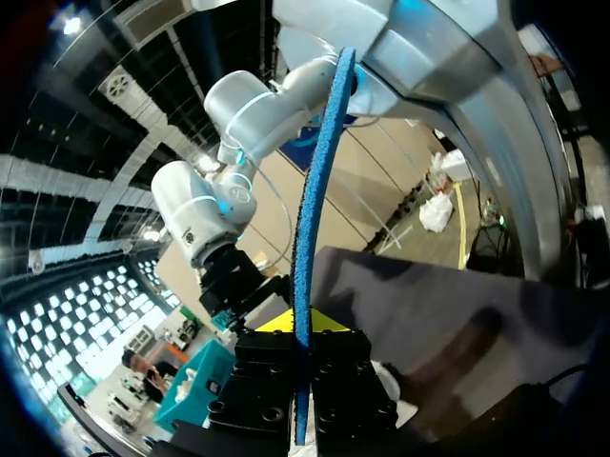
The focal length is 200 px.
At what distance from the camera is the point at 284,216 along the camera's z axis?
2.225m

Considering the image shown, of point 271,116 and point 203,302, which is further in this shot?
point 271,116

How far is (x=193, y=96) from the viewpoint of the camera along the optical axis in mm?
3792

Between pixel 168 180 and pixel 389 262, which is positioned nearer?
pixel 168 180

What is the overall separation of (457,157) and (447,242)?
1017mm

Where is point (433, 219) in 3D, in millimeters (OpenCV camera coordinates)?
(1147, -123, 1515)

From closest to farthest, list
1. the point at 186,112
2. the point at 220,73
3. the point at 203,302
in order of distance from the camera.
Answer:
the point at 203,302 → the point at 220,73 → the point at 186,112

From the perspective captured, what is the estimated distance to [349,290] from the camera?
530mm

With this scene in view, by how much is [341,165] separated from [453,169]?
1293mm

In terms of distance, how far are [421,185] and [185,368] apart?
2998 millimetres

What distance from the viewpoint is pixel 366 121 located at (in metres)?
2.159

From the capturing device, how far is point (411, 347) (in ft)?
0.792

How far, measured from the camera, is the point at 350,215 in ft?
7.411

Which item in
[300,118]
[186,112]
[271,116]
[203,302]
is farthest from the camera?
[186,112]

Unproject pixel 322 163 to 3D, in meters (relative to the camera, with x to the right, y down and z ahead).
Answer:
(0.007, -0.026, 0.072)

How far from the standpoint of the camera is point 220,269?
0.258 m

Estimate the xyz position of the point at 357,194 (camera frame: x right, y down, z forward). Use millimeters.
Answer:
(619, -440, 2205)

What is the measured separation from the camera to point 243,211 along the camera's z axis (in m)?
0.398

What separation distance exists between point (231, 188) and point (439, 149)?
2.891 meters

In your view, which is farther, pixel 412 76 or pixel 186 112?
pixel 186 112

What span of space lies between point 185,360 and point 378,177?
3.930 metres

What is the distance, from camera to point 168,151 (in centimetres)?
457.4

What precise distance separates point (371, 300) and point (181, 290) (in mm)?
2598
